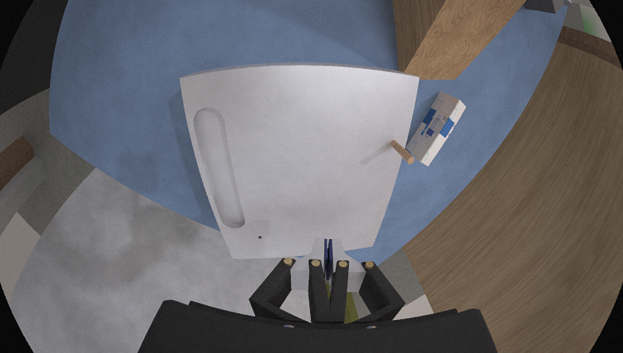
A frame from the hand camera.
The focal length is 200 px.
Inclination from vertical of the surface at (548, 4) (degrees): 0
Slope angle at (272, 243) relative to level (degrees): 0
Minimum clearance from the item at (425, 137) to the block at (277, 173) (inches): 1.2
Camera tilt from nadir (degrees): 35
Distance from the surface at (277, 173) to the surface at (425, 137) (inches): 5.8
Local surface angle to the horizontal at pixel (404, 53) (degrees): 90
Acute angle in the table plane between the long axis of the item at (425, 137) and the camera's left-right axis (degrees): 64
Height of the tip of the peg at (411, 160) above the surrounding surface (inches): 1.1
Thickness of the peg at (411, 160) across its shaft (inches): 0.2
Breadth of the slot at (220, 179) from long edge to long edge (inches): 0.9
